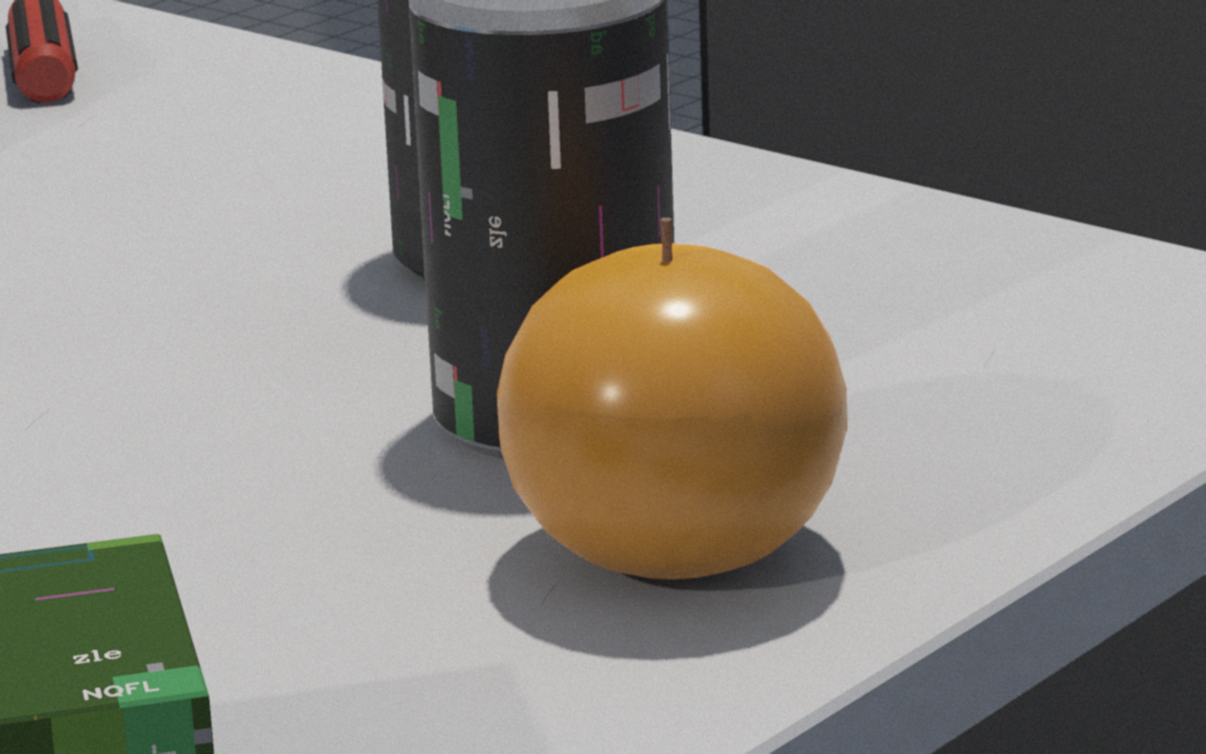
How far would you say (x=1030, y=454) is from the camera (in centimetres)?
93.9

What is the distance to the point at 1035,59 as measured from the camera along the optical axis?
229.3 centimetres

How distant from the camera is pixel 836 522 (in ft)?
2.966

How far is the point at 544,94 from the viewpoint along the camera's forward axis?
35.55 inches

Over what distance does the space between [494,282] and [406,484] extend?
58mm

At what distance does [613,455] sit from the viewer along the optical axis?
0.835 meters

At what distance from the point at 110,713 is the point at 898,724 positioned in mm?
221

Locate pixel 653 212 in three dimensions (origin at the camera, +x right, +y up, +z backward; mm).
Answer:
(13, 42, -931)

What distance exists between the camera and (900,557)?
88.4 centimetres

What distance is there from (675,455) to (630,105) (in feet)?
0.390

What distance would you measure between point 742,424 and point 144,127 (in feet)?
1.430

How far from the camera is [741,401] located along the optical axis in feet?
2.738

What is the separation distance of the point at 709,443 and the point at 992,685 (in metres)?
0.095

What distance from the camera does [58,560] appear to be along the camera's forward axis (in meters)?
0.747

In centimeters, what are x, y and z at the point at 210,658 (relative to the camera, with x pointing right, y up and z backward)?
(-9.2, -6.6, -84.6)

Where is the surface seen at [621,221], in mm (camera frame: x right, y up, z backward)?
(5, 39, -922)

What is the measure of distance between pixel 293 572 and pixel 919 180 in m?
1.535

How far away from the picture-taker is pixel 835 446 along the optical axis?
85.9 centimetres

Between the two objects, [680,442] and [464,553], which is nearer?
[680,442]

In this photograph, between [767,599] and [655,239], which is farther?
[655,239]
